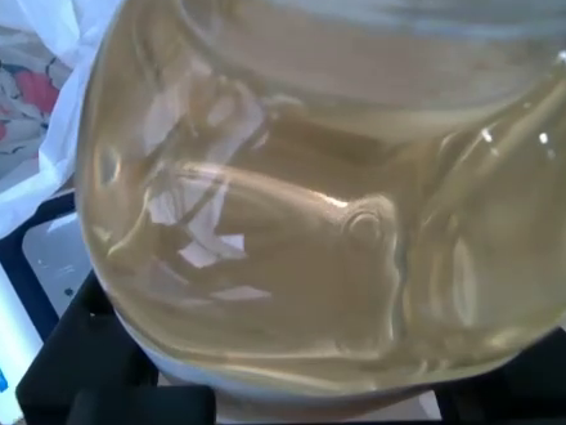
### Find the depth of the white scanner at <26, 296>. [inches] A rough figure will do. Digits only.
7

### Is the point at <62, 141> nearer the camera than the point at <35, 77> is? (Y/N)
Y.

### How far do you reckon the white scanner at <26, 296> is from the point at <49, 191> (inches)? A rough figure will do. Digits only.
2

### Find the depth of the point at <49, 191>. [inches] A rough figure will do. Digits only.
7

### How big is the depth gap between the point at <17, 152> and the point at <16, 334> (inches)? A rough figure will do. Digits only.
4

### What depth would a depth sensor at the camera report for the point at <31, 196> (inches)? A rough figure will do. Digits only.
7

### Can you tell how far the point at <41, 166> is from the camera (inches)? A rough figure will do. Digits only.
7

